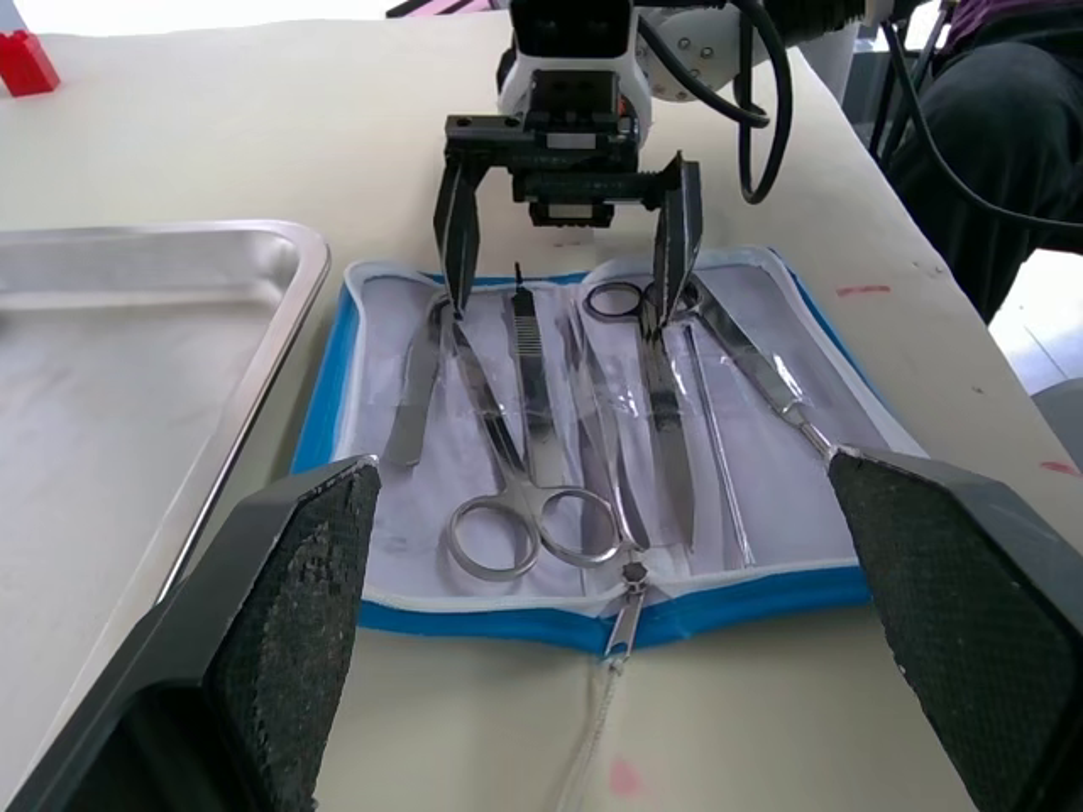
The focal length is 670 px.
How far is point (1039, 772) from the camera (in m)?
0.06
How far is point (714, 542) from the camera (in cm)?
17.3
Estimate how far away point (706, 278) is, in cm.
26.3
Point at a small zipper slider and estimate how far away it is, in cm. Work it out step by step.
Position in the image: (618, 650)
Edges: (617, 658), (638, 562)
Size in pixels = √((638 − 617)² + (658 − 562)²) = 98 px
Physical size ≈ 2.4 cm
Depth = focal length × physical size / size in pixels = 670 × 2.4 / 98 = 16.4 cm
